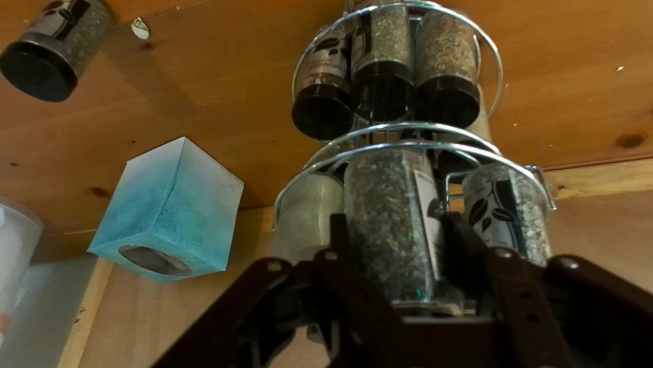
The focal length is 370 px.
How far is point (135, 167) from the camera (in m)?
0.475
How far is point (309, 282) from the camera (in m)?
0.119
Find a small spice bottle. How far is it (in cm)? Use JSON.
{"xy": [323, 101], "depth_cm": 25.6}
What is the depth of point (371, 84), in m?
0.242
